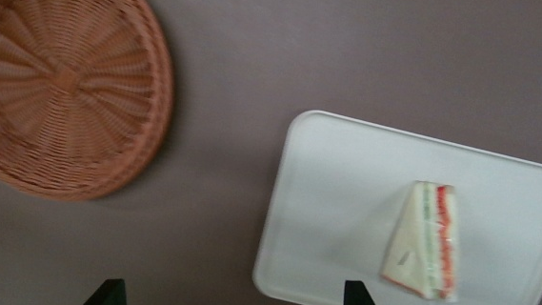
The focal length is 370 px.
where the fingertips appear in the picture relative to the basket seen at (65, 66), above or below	below
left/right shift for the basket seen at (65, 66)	0.237 m left
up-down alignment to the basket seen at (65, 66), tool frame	0.126 m up
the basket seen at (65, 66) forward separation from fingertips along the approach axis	0.324 m
